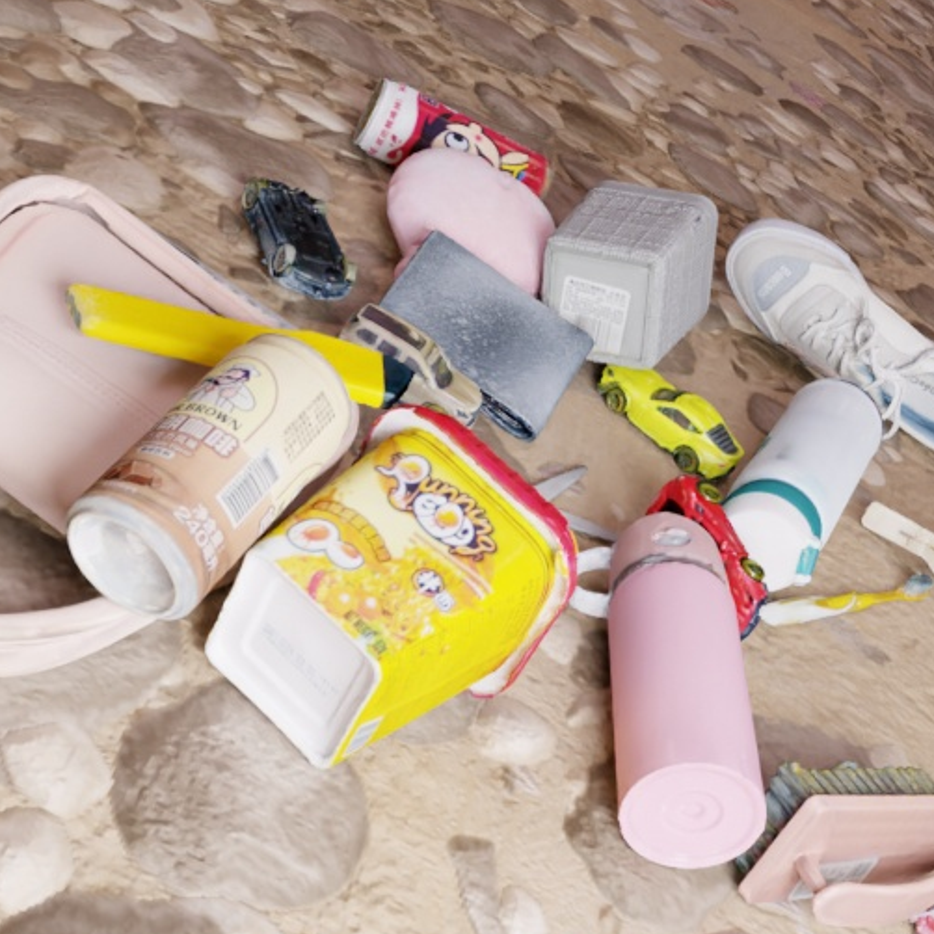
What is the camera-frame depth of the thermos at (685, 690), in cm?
82.5
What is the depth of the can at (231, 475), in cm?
65.6
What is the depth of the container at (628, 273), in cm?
110.0
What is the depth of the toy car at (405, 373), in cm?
94.6
